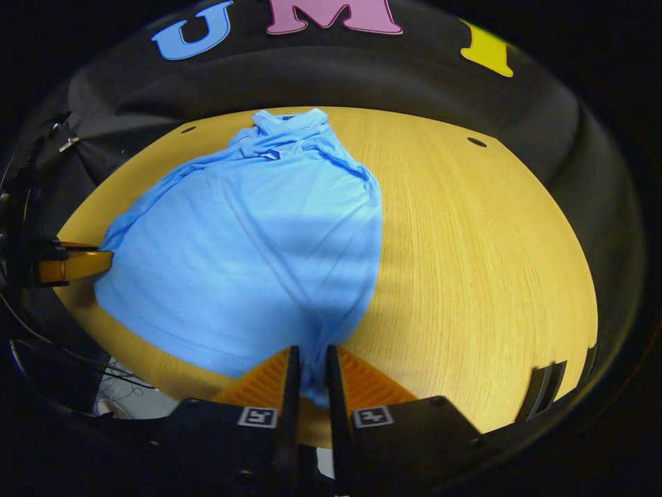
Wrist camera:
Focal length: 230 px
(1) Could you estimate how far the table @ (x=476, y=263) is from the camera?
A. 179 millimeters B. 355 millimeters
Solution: A. 179 millimeters
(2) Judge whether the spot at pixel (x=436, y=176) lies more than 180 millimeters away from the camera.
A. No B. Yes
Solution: B. Yes
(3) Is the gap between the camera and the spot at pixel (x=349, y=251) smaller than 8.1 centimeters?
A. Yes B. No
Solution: B. No
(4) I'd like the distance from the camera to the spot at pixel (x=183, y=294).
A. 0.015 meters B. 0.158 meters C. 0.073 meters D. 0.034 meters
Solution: B. 0.158 meters
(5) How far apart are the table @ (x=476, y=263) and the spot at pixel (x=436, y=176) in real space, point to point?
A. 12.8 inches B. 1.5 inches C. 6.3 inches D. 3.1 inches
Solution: C. 6.3 inches
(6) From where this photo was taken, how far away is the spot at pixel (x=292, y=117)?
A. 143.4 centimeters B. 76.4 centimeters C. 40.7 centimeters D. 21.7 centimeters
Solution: C. 40.7 centimeters
